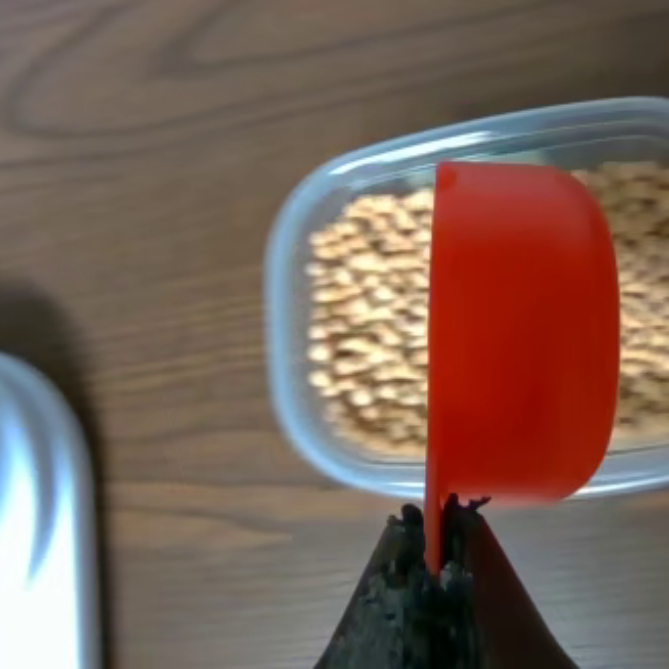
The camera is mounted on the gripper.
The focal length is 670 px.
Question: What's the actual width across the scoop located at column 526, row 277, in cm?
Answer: 2.8 cm.

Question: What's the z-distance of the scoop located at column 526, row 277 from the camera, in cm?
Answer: 9.5 cm.

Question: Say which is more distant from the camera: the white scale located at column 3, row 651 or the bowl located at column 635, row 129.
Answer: The white scale.

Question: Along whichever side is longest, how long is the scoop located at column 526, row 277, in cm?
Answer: 5.2 cm.

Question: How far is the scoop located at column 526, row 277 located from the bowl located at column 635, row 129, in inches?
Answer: 5.3 in.

